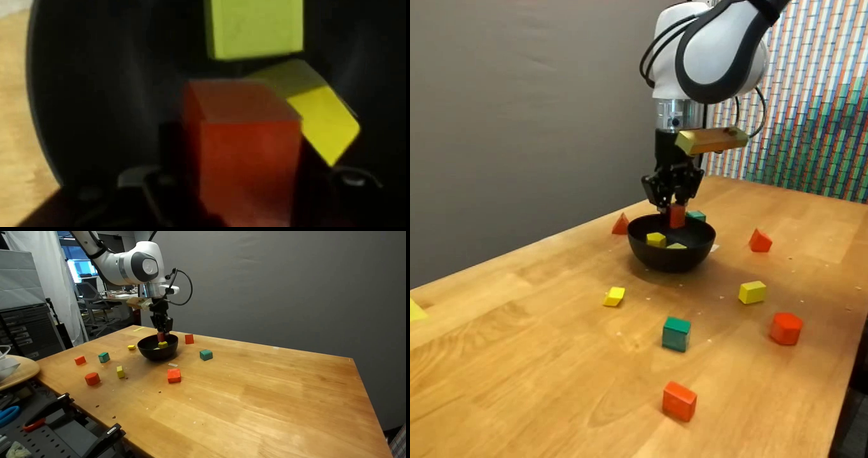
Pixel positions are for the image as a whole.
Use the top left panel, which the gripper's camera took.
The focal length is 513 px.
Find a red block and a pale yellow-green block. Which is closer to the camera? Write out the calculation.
Red block: at (251, 176), depth ≈ 13.7 cm
Pale yellow-green block: at (256, 20), depth ≈ 18.9 cm
Compare the depths: 13.7 < 18.9
Closer to the camera: red block
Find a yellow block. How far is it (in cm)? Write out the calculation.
Pixel: (329, 122)
Opposite edges: (277, 67), (347, 147)
Span in pixels = √((347 − 277)² + (147 − 67)²) = 106 px
Physical span ≈ 4.3 cm
Distance = focal length × physical span / span in pixels = 513 × 4.3 / 106 = 20.8 cm
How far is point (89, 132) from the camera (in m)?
0.195
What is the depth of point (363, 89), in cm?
22.6
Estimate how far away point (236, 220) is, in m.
0.140
